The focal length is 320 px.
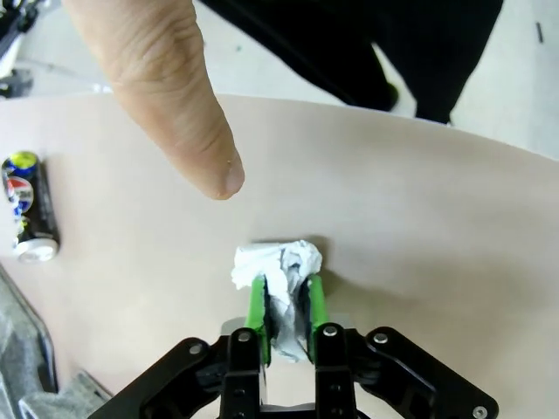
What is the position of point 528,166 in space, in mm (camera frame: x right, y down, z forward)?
(117, -24, 115)

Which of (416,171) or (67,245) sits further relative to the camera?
(67,245)

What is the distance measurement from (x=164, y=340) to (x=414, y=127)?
0.698 ft

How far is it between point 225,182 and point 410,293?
0.330ft

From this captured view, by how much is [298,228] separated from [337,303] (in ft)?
0.14

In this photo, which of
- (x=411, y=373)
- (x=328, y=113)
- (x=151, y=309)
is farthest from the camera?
(x=151, y=309)

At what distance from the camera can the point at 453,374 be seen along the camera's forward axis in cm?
7.7

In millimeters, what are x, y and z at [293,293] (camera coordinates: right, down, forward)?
(7, 34, 139)

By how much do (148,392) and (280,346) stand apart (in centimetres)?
7.1

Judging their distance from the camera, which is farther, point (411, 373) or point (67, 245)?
point (67, 245)

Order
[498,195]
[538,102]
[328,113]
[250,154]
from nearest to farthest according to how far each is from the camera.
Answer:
1. [498,195]
2. [328,113]
3. [250,154]
4. [538,102]

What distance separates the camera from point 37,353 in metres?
0.29

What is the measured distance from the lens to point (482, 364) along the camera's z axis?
0.13m

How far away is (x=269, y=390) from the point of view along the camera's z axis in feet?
0.58

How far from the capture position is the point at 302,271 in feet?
0.47

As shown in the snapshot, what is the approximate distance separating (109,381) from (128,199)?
0.611 ft

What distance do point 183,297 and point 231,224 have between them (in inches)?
2.48

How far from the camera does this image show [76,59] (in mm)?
1710

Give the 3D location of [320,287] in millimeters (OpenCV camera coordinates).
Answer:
(18, 30, 135)

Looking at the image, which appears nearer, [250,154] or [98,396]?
[250,154]

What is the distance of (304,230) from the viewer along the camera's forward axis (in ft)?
0.54

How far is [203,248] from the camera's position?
0.631 ft

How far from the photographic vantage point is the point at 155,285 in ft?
0.70
